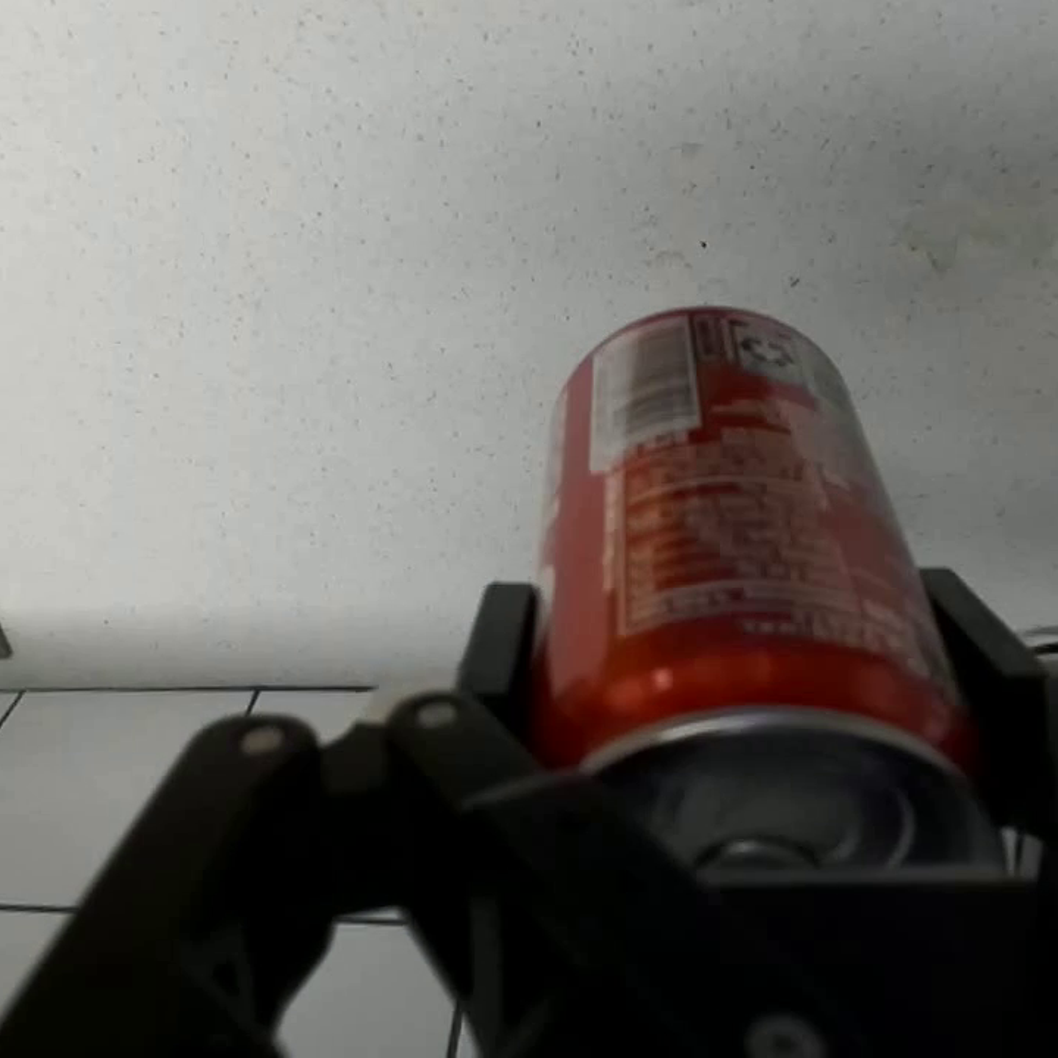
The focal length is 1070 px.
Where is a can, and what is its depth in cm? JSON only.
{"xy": [722, 500], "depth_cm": 14.3}
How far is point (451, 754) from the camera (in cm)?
11.3
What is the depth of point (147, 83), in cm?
58.3
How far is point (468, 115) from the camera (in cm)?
57.4
